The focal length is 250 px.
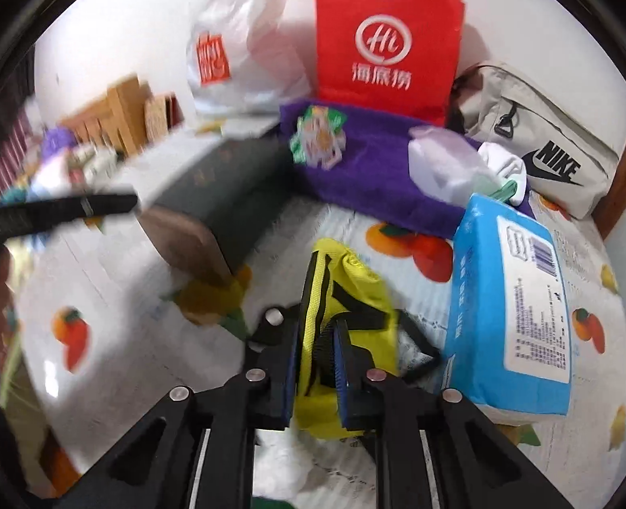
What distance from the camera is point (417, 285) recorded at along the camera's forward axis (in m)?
0.182

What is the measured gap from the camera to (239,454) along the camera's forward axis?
4.4 centimetres

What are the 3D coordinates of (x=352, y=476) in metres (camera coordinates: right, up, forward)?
(0.022, -0.127, 0.099)

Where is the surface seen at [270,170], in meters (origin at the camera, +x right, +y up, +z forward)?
(-0.033, 0.066, 0.185)

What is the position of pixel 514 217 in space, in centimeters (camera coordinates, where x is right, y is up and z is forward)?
(15.7, 3.0, 14.5)

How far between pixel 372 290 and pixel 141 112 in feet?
3.239

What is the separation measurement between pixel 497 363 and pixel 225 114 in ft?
1.743

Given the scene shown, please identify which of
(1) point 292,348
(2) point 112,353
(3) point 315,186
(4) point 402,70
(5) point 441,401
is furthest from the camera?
(4) point 402,70

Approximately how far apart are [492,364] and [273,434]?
126mm

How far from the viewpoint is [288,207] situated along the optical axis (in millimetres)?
237

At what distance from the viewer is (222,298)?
0.177 metres

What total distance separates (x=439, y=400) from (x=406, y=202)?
167mm

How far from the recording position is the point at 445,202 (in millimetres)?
188

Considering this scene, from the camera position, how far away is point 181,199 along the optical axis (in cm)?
15.5

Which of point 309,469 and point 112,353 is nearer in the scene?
point 309,469

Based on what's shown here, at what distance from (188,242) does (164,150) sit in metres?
0.319

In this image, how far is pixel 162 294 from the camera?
0.178m

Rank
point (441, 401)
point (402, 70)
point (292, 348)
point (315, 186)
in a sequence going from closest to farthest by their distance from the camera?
point (441, 401) < point (292, 348) < point (315, 186) < point (402, 70)

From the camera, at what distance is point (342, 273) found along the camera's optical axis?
14.8cm

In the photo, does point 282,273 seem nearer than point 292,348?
No

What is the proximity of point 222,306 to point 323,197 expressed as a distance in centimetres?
13.3

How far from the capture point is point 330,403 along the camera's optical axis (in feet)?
0.338

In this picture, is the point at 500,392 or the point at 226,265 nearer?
the point at 500,392
